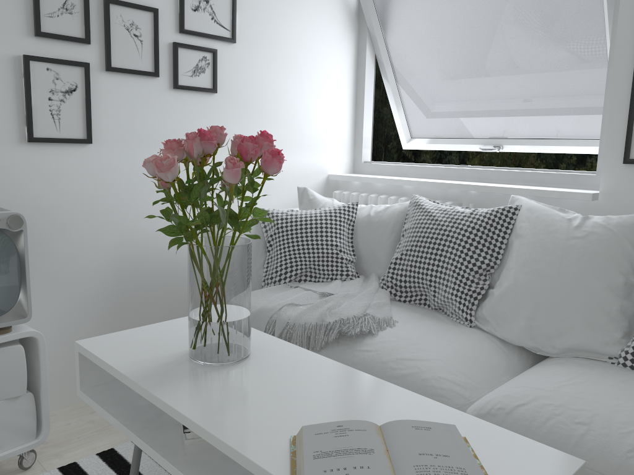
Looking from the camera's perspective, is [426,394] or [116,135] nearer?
[426,394]

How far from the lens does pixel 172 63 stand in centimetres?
236

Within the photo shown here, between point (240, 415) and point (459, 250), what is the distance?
3.90ft

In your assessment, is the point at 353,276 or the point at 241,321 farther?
the point at 353,276

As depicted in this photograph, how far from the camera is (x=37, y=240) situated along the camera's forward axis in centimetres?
207

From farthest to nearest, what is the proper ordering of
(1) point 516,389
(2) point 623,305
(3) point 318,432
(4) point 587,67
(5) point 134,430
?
(4) point 587,67 → (2) point 623,305 → (1) point 516,389 → (5) point 134,430 → (3) point 318,432

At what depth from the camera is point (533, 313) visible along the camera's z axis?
1.78 meters

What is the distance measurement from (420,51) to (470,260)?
147cm

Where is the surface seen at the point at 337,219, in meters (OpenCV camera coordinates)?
(0.09, -0.08, 2.41)

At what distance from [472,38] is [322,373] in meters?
2.08

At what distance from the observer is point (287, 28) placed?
278 cm

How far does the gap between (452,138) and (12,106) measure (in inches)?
88.8

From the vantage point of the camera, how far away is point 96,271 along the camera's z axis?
7.37ft

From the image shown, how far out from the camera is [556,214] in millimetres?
1937

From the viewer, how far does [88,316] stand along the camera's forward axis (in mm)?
2246

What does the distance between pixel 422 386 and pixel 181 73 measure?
166 cm

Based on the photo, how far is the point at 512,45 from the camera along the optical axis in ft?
8.67

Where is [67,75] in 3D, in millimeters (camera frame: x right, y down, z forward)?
(-933, -606, 2056)

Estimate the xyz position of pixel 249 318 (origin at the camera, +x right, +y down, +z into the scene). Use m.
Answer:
(-0.17, 0.21, 1.43)

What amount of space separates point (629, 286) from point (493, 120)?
4.88 feet

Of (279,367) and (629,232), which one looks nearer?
(279,367)

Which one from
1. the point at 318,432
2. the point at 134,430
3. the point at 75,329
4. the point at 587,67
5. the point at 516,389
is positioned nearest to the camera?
the point at 318,432

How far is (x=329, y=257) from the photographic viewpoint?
2.35 m
